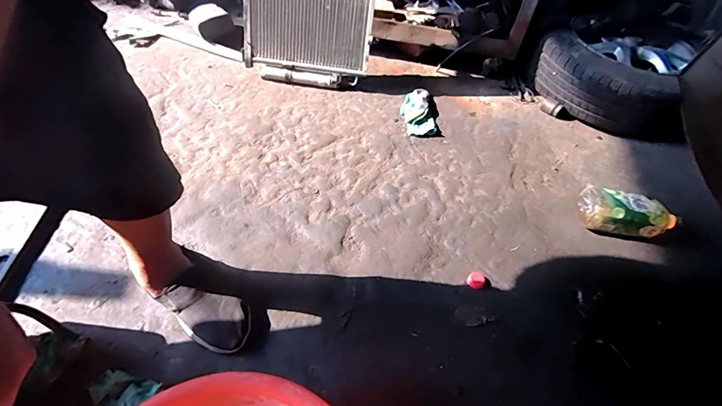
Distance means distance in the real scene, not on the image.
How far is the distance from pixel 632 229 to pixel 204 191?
955 millimetres

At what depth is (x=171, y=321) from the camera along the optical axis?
66.5cm

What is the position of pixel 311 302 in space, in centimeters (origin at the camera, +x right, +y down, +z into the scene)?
(-9.2, 18.5, 71.0)

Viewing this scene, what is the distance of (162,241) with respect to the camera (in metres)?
0.624

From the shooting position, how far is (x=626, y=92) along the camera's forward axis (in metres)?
1.032

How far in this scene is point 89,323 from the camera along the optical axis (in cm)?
64.8

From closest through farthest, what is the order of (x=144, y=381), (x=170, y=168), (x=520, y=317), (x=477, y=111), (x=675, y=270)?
(x=170, y=168) → (x=144, y=381) → (x=520, y=317) → (x=675, y=270) → (x=477, y=111)

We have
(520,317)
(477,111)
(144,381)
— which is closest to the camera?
(144,381)

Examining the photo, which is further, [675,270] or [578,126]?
[578,126]

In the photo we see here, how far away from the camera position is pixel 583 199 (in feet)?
2.873

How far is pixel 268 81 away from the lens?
3.824 feet

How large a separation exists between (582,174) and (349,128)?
2.074 feet

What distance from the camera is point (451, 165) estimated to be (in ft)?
3.196

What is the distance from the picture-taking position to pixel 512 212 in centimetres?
89.6

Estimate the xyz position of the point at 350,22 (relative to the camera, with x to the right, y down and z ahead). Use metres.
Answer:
(-0.029, -0.510, 1.079)

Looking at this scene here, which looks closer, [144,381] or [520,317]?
[144,381]

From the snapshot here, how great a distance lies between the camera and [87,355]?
63.0cm

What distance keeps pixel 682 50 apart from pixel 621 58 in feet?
0.963

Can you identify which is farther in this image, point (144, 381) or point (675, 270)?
point (675, 270)

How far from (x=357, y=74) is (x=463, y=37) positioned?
0.379m

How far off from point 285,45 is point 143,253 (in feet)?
2.472

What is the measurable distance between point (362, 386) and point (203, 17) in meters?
1.269

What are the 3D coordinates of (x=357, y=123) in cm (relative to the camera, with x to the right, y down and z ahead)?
(-0.9, -22.4, 107.1)
